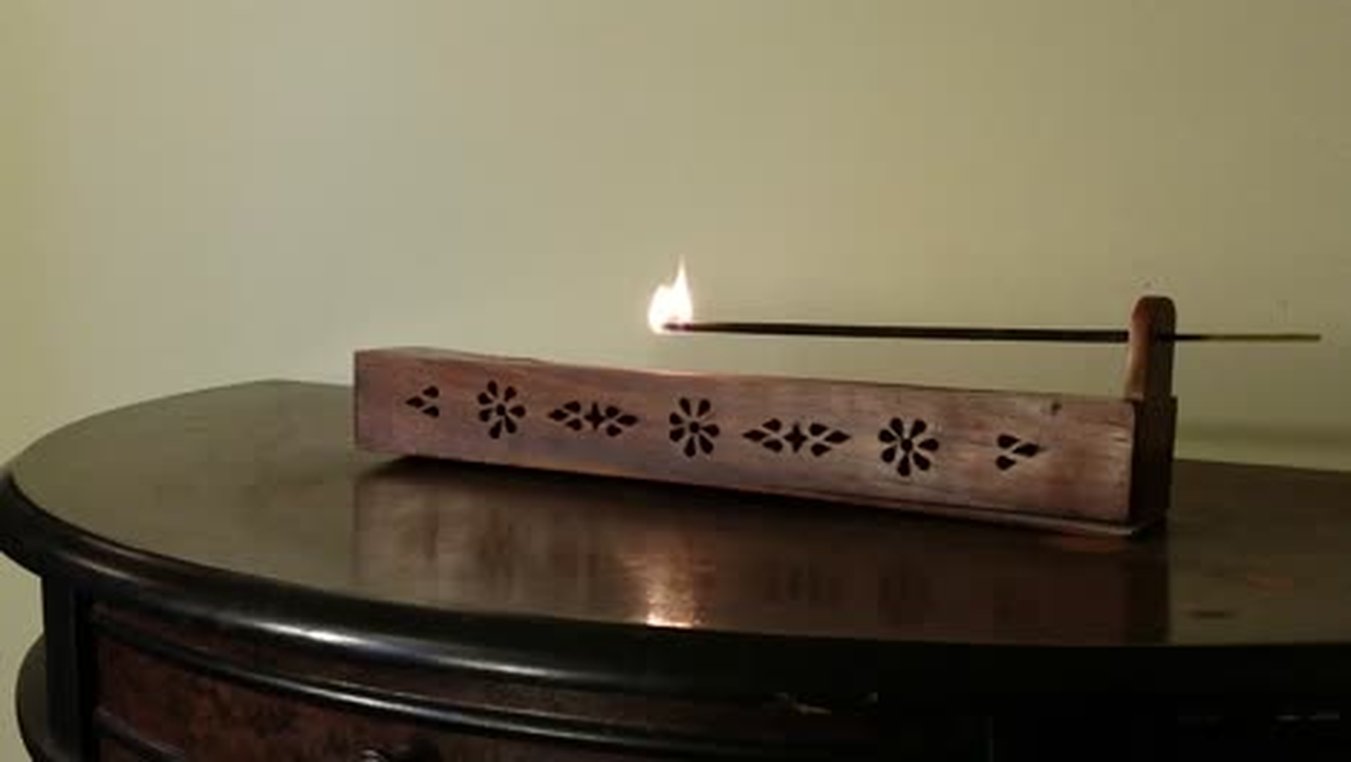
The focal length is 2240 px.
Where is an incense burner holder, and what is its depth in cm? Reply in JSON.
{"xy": [801, 431], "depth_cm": 79.6}
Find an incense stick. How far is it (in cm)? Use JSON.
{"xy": [982, 333], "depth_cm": 82.6}
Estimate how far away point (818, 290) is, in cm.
99.7
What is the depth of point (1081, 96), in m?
0.939
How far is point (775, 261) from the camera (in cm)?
100.4
